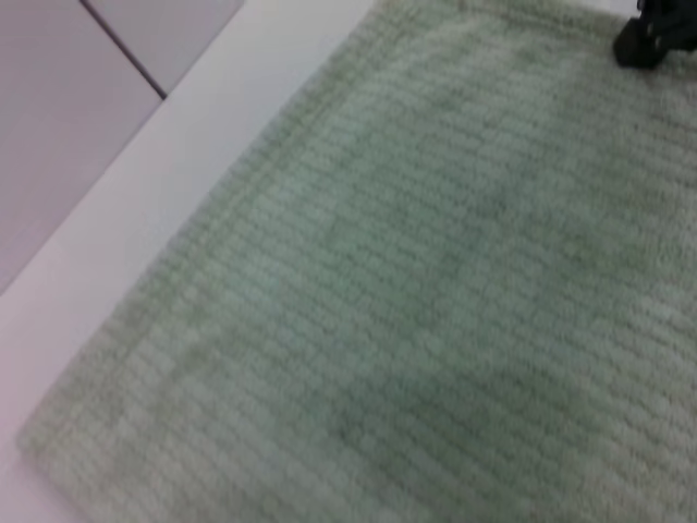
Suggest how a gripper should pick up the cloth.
Pinch it gently by an edge or corner and lift slowly so it doesn't bunch up or slip.

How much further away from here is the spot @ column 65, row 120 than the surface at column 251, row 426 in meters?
0.077 metres

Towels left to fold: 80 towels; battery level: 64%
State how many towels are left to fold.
There are 80 towels left to fold.

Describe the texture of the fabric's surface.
It is soft and fuzzy, with rows of parallel raised ribs.

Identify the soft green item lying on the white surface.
It is a cloth that looks like a towel.

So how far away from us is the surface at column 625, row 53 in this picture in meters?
0.331 metres

